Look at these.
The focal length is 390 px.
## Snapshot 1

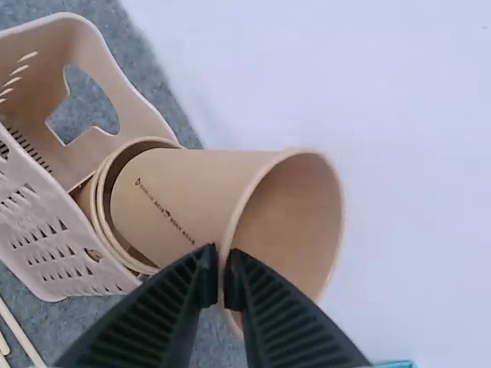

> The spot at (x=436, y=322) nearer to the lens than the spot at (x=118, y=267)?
no
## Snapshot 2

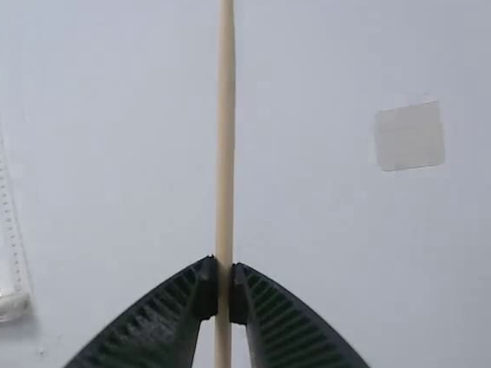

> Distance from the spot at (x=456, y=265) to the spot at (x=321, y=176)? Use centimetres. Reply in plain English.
Going straight from the spot at (x=321, y=176) to the spot at (x=456, y=265) covers 15.6 cm.
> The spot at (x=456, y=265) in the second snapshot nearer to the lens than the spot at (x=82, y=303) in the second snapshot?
yes
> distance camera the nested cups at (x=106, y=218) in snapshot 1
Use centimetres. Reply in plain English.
The nested cups at (x=106, y=218) in snapshot 1 has a depth from the camera of 20.9 cm.
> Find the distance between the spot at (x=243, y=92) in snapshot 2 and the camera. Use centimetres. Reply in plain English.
The distance from the camera to the spot at (x=243, y=92) in snapshot 2 is 45.3 cm.
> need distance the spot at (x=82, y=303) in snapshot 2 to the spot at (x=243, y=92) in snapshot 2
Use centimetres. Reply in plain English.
The 3D distance between the spot at (x=82, y=303) in snapshot 2 and the spot at (x=243, y=92) in snapshot 2 comes to 37.8 cm.
